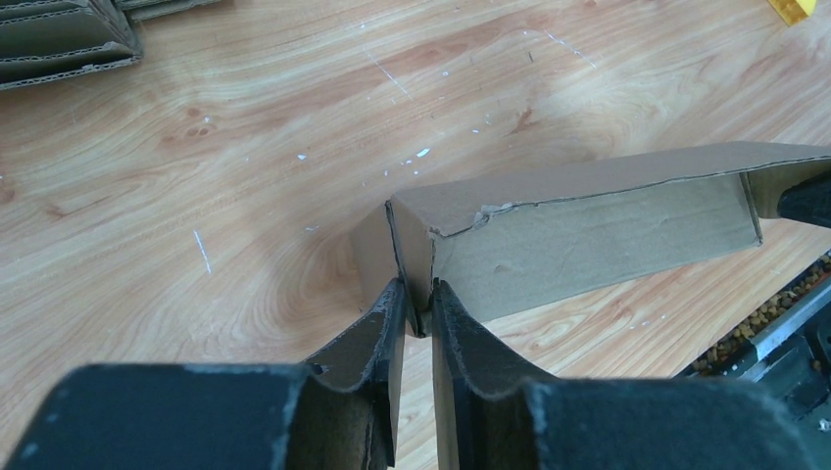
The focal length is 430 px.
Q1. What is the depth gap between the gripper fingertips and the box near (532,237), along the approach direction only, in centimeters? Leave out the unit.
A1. 2.7

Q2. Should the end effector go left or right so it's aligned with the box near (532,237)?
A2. right

